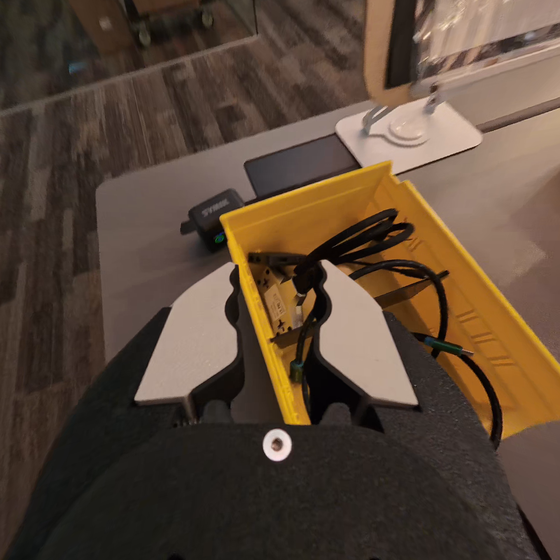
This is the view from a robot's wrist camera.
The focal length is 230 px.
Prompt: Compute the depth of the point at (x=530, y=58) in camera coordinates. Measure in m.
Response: 0.28 m

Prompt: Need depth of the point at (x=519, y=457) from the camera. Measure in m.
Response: 0.24 m

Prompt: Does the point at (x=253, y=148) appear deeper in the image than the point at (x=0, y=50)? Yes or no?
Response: no

